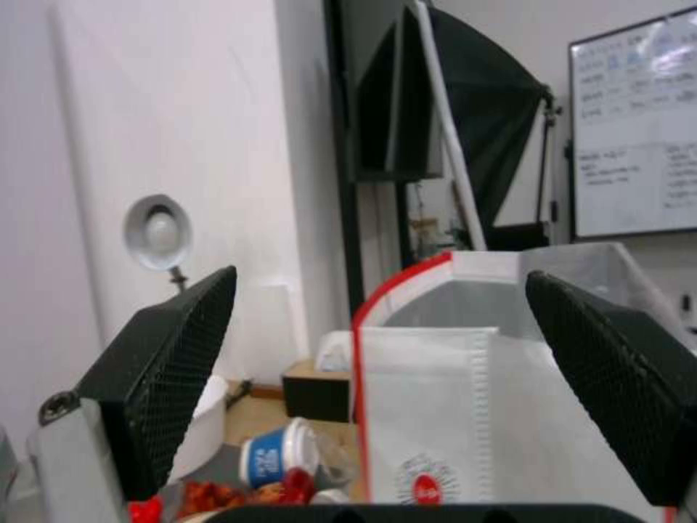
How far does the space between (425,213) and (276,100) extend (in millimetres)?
1977

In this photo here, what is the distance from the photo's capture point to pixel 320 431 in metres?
0.743

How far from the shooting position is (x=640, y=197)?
6.441 ft

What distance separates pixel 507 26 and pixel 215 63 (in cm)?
217.4

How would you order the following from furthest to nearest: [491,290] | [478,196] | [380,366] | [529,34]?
[529,34]
[478,196]
[491,290]
[380,366]

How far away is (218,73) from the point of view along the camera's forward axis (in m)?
0.915

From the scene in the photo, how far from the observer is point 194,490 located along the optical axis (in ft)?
1.946

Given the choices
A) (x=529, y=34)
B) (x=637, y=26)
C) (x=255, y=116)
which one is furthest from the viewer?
(x=529, y=34)

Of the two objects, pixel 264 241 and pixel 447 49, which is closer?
pixel 264 241

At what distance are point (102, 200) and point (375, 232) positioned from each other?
3.125 ft

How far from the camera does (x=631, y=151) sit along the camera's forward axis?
195.7 cm

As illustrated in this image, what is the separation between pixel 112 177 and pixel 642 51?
256.6cm

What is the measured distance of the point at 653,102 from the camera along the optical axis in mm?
1897

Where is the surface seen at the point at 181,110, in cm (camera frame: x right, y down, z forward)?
(-47.4, -32.1, 98.2)

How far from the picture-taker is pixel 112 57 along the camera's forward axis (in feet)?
3.507

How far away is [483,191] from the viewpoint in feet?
3.853

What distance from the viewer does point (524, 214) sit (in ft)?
7.975

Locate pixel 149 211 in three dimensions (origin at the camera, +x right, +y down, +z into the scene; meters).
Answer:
(-0.397, -0.076, 0.692)

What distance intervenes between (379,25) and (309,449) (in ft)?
2.751

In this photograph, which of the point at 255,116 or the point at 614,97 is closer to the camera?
the point at 255,116

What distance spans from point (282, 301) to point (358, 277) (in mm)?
224

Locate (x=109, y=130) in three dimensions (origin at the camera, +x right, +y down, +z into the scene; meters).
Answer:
(-0.767, -0.316, 1.113)

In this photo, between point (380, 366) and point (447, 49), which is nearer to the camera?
point (380, 366)
